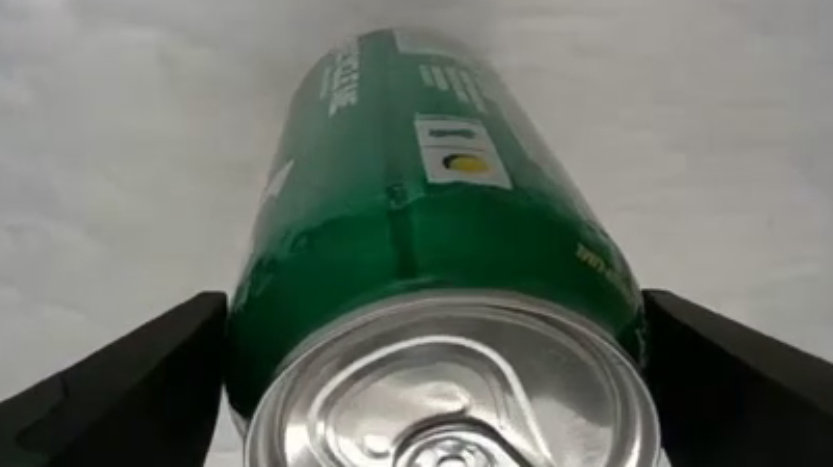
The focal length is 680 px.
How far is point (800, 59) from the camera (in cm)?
20.0
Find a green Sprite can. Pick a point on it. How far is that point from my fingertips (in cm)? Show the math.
Where the fingertips would meet: at (421, 319), depth ≈ 11.0 cm
Green Sprite can: at (439, 395), depth ≈ 8.0 cm
Ahead = object depth − fingertip depth = 8.0 − 11.0 = -3.0 cm
Right of the fingertips ≈ 0.0 cm
Down from the fingertips ≈ 0.4 cm
Total distance = √(ahead² + right² + down²) = √((-3.0)² + 0.0² + 0.4²) = 3.0 cm
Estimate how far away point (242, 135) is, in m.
0.20
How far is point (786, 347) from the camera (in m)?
0.08
